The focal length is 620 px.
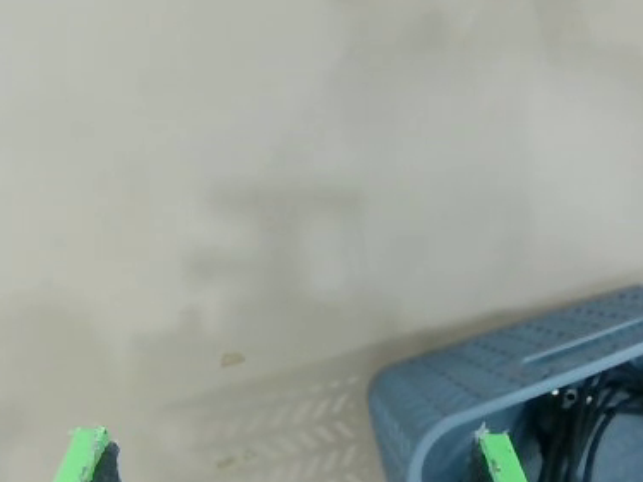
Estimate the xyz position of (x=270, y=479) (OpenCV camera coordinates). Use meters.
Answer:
(-0.030, 0.134, 0.333)

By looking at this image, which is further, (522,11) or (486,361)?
(522,11)

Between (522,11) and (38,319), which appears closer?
(38,319)

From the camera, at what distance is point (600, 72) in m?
0.355

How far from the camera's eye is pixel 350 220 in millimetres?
337

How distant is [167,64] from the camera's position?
0.325 meters

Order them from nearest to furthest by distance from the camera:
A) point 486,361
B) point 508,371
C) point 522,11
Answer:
point 508,371
point 486,361
point 522,11

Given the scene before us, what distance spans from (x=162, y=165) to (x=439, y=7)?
0.182m

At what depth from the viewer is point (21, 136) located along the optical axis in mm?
316

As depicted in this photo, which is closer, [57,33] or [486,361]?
[486,361]

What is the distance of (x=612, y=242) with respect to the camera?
0.357 meters

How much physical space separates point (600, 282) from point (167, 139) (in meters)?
0.269

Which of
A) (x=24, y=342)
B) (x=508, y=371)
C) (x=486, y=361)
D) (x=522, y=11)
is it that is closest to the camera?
(x=508, y=371)

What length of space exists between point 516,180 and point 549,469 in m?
0.168

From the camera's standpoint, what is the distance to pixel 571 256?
0.354 m

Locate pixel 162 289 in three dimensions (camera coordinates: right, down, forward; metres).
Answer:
(-0.086, 0.025, 0.326)

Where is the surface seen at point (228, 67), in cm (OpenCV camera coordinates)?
(-5.1, -9.5, 32.9)

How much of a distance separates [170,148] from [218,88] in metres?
0.041

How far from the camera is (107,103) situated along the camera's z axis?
1.054 ft

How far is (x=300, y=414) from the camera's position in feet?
1.099

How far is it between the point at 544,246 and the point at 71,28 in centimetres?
30.0

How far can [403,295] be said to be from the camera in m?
0.341

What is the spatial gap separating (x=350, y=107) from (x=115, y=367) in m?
0.192
